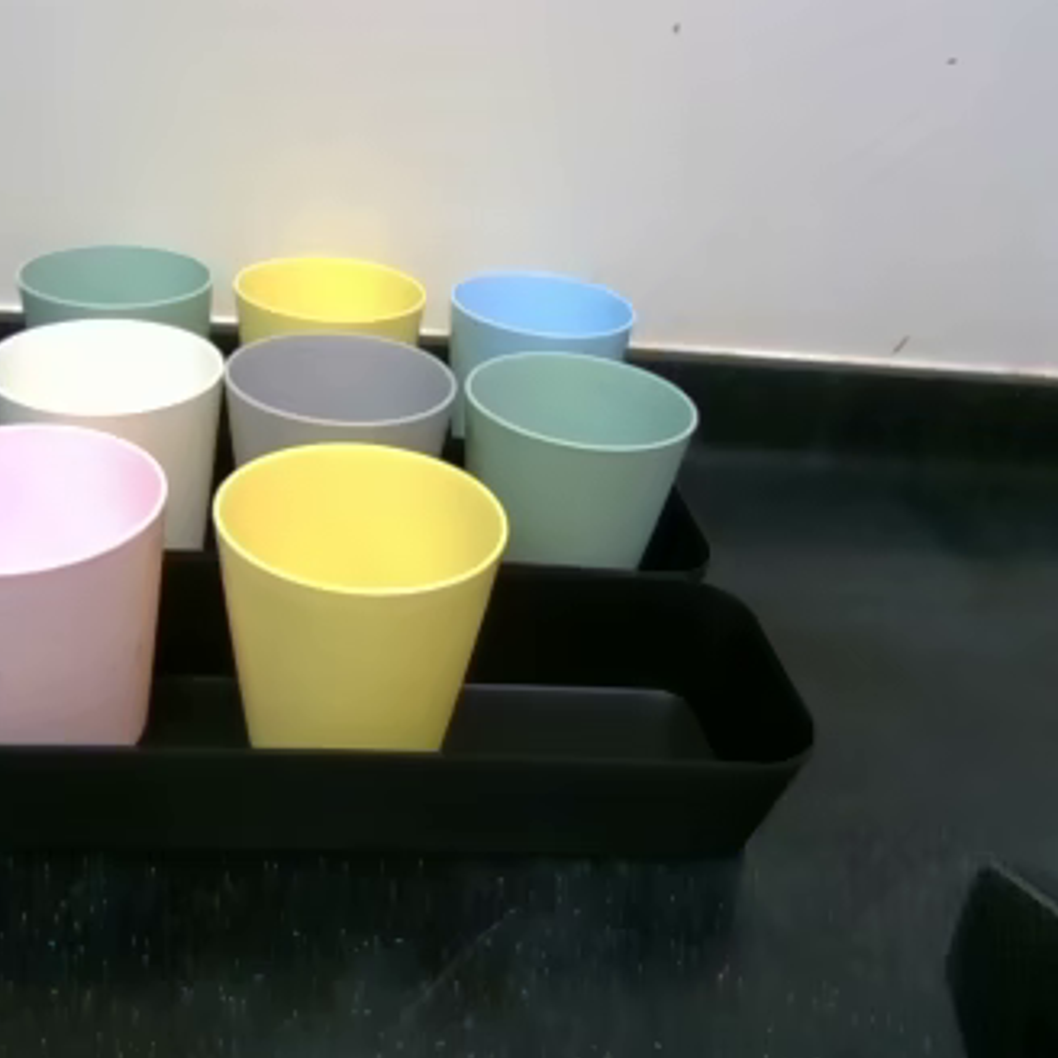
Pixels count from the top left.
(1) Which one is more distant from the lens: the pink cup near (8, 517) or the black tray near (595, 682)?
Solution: black tray
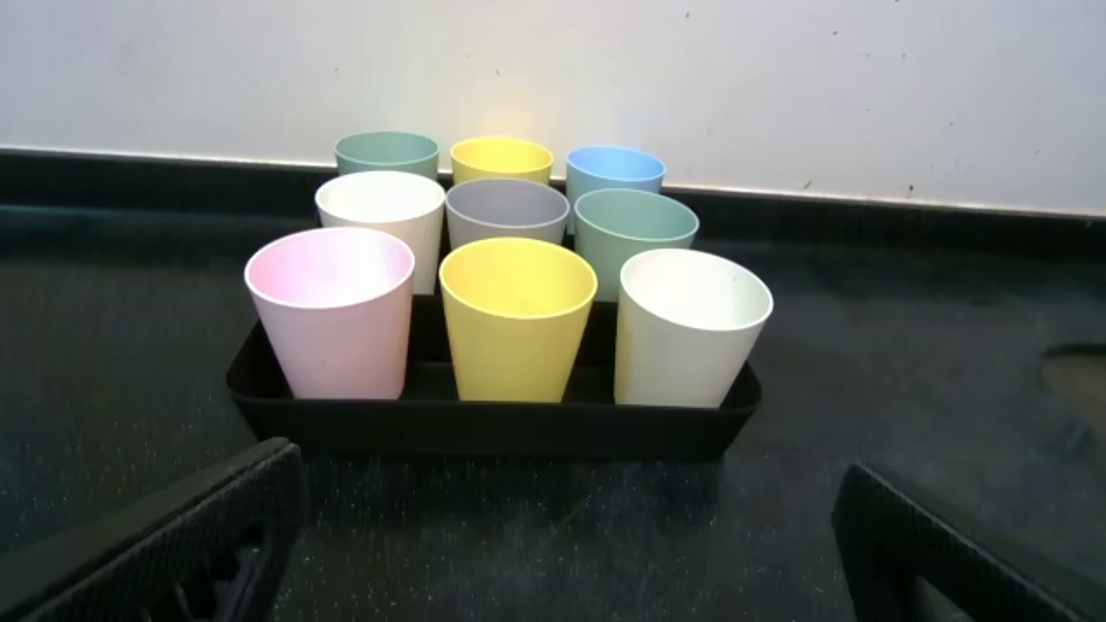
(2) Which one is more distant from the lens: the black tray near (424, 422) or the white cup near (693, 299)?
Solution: white cup
